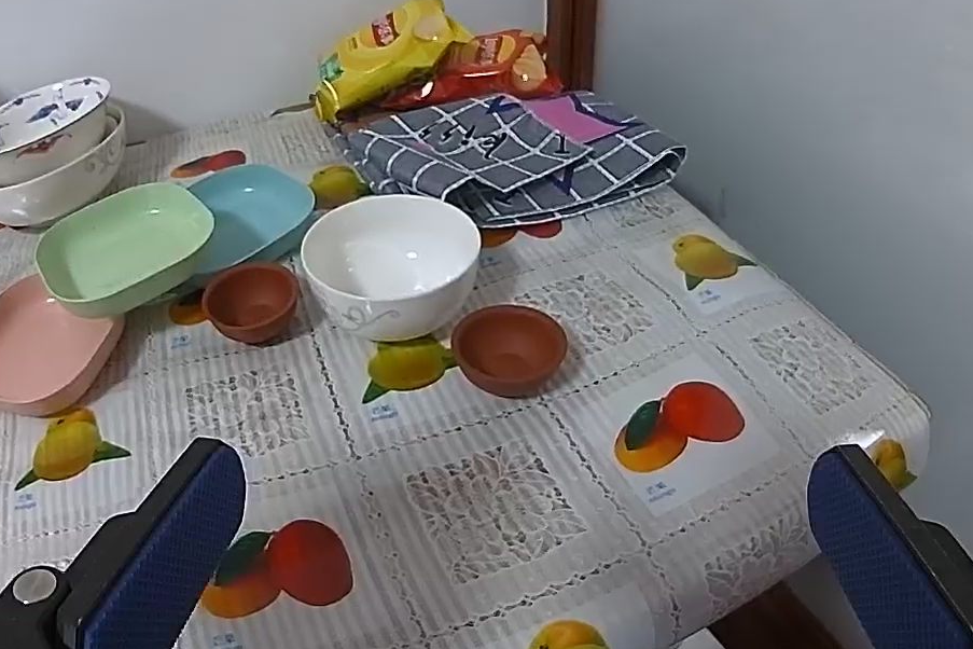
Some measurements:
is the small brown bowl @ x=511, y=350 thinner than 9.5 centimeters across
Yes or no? Yes.
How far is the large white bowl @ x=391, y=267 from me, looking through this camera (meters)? 0.489 meters.
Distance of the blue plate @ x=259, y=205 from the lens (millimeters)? 563 millimeters.
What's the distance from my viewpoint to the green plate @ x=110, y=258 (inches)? 18.1 inches.
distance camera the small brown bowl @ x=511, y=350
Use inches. 17.1 inches.
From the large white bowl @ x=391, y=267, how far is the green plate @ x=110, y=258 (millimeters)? 236 millimeters.
